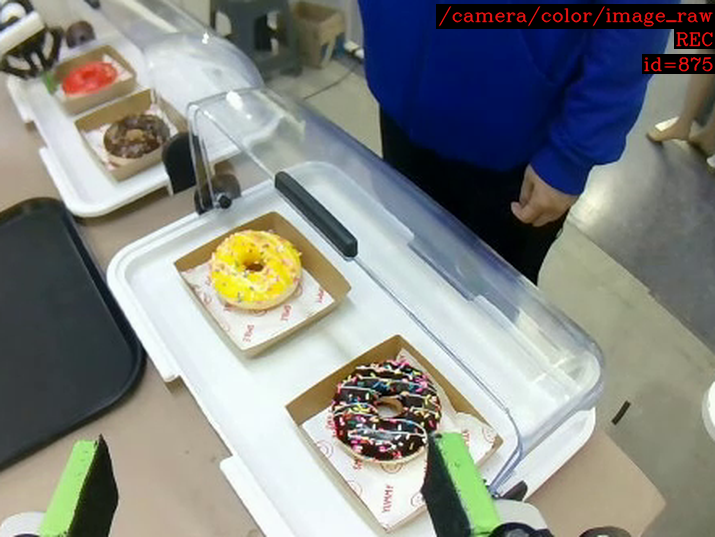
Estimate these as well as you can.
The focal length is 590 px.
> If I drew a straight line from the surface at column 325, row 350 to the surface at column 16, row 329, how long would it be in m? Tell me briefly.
roughly 0.34 m
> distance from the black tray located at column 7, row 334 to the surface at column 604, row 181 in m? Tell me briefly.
roughly 2.08 m
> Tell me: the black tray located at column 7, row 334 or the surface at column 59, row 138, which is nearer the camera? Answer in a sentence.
That would be the black tray located at column 7, row 334.
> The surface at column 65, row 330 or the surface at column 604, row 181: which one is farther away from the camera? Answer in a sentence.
My answer is the surface at column 604, row 181.
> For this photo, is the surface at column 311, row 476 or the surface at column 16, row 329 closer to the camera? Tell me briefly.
Should be the surface at column 311, row 476.
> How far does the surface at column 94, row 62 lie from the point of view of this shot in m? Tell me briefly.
About 0.90 m from the camera.
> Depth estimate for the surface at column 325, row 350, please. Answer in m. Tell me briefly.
Roughly 0.56 m from the viewpoint.
